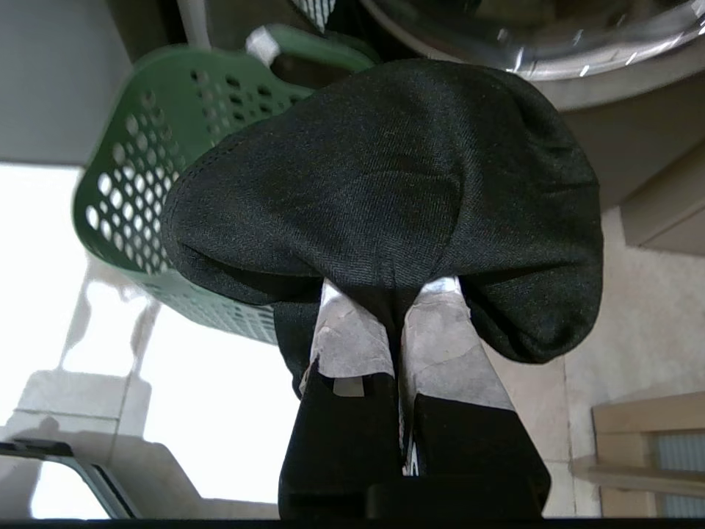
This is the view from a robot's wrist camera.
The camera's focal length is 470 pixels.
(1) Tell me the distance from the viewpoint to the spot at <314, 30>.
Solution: Around 0.538 metres
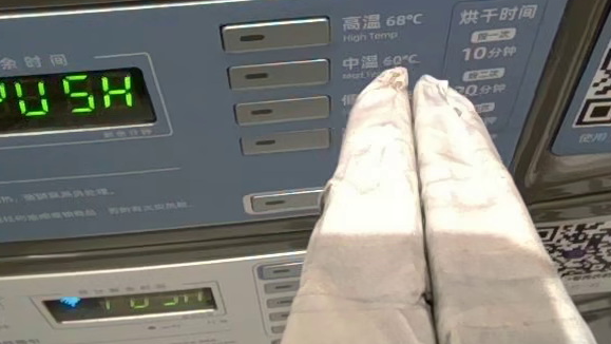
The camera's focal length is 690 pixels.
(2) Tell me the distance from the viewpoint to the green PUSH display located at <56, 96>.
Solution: Around 0.194 metres
